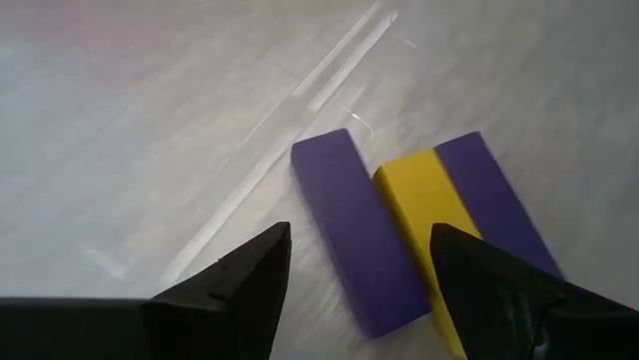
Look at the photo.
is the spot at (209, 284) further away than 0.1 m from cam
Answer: No.
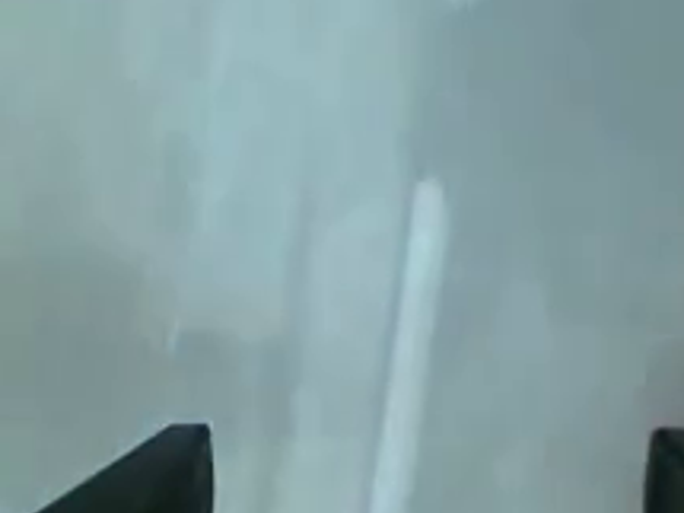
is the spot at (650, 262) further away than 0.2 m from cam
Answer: Yes.
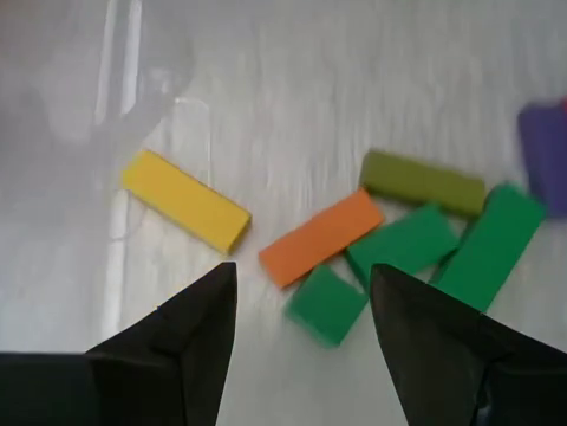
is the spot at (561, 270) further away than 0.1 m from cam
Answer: Yes.
